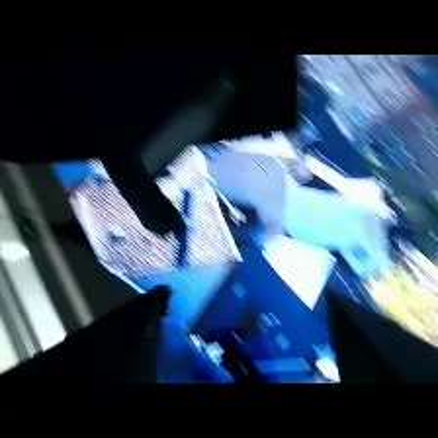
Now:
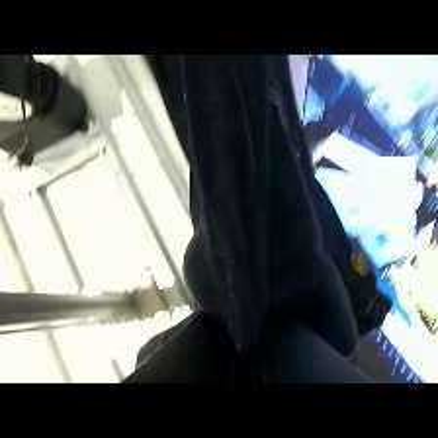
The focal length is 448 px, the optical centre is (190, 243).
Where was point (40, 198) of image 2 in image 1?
out of view
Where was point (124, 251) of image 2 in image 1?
out of view
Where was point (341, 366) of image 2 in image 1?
on the gripper
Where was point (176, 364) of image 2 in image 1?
on the gripper
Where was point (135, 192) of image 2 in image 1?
out of view
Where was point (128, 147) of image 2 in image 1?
out of view
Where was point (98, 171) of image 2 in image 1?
out of view
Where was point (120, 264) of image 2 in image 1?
out of view
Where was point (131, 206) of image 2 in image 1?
out of view
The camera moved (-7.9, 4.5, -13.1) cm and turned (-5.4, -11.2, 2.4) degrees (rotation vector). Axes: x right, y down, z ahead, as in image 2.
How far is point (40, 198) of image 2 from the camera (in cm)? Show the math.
In image 1: out of view, so can't triangulate
Depth by eye ≈ 65.9 cm
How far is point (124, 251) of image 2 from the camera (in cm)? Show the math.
In image 1: out of view, so can't triangulate
Depth by eye ≈ 62.0 cm
